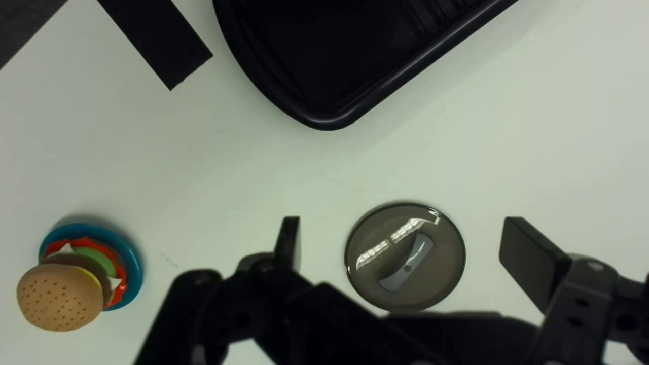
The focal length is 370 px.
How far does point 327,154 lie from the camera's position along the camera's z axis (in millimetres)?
334

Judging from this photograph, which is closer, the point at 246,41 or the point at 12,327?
the point at 246,41

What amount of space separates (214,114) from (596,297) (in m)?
0.303

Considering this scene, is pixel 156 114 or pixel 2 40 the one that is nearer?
pixel 156 114

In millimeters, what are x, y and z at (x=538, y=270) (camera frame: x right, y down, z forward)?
(75, 30, 131)

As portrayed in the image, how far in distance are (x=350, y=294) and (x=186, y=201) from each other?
18.4 centimetres

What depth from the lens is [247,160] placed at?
0.339m

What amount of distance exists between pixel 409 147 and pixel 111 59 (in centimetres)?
26.9

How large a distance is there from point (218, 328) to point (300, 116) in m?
0.211

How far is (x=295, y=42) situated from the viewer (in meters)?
0.304

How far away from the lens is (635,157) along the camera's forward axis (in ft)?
1.067

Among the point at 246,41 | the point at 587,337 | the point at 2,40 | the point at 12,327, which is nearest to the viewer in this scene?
the point at 587,337

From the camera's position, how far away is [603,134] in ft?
1.051

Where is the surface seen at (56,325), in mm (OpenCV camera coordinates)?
(-227, 119, 313)

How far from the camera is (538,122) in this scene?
32.0 cm

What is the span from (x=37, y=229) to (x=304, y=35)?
0.321 m

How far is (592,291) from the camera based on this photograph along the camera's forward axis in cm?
9.6

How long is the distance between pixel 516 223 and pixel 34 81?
0.394 meters

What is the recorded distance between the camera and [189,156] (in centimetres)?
34.1

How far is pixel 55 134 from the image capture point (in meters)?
0.341

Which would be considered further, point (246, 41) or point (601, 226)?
point (601, 226)

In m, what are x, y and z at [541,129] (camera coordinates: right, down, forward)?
(0.185, -0.047, 0.321)

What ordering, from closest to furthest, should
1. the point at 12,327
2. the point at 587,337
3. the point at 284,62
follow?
the point at 587,337, the point at 284,62, the point at 12,327
